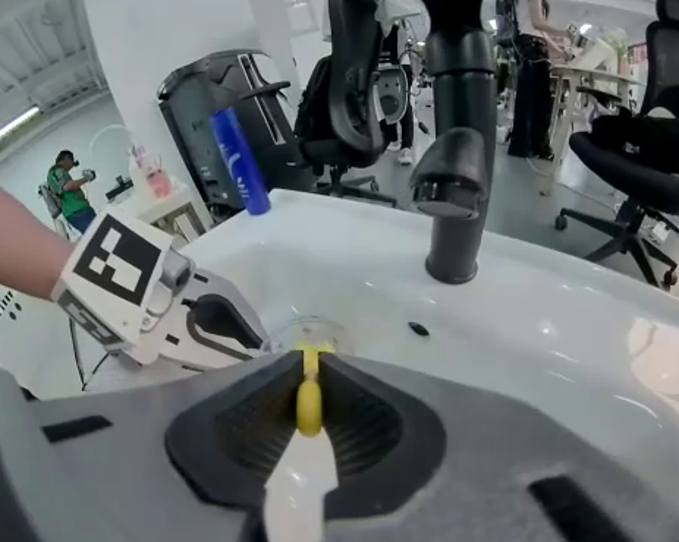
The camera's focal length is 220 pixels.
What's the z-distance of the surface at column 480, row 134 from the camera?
0.103 meters

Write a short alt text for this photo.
Gripper holding a yellow and white object at a white sink with a black faucet.

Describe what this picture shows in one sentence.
A gripper holds a yellow and white object over a white sink with a black faucet, while a second gripper device with a black-and-white marker reaches in from the left and people and office chairs are visible in the room behind.

